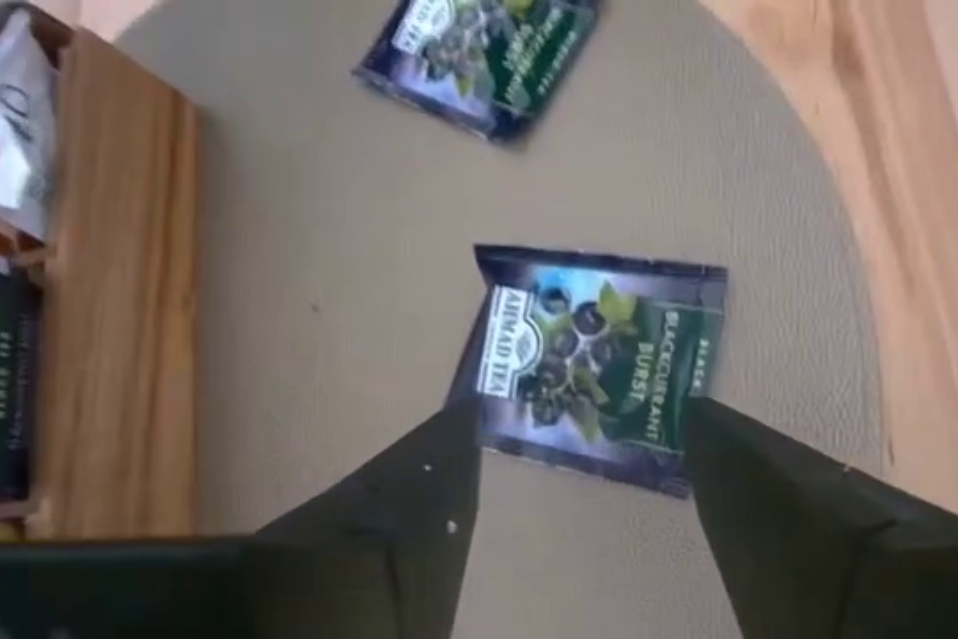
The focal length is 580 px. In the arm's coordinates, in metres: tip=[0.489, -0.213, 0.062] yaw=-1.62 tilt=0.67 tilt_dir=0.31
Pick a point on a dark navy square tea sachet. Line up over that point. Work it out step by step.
Dark navy square tea sachet: pixel (596, 370)
Where the gripper would land: (628, 440)
Offset right in the picture ≈ -0.008 m
Offset up in the picture ≈ 0.021 m
Picture right, in the arm's axes = (cos(yaw), sin(yaw)) = (cos(-1.62), sin(-1.62)) = (-0.049, -0.999)
Picture up, in the arm's axes = (-sin(yaw), cos(yaw)) = (0.999, -0.049)
Move = offset right × picture right + offset up × picture up = -0.008 × (-0.049, -0.999) + 0.021 × (0.999, -0.049) = (0.021, 0.007) m
Target = tip + move = (0.489, -0.213) + (0.021, 0.007) = (0.510, -0.206) m
Length of the move = √(0.021² + 0.007²) = 0.022 m
Lined up before moving (within 0.02 m)? 0.022 ≥ 0.02, so no
